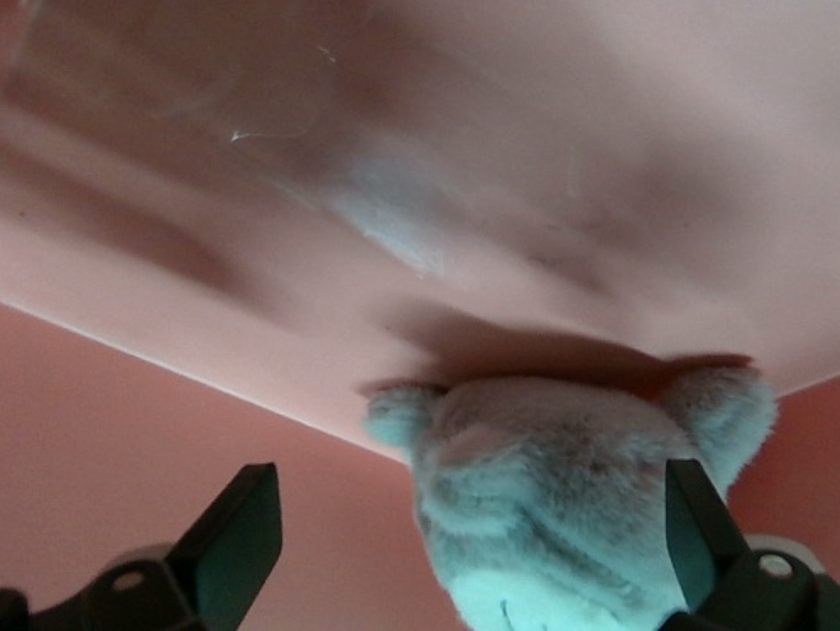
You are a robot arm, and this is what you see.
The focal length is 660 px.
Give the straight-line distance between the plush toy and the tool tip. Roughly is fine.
2 cm
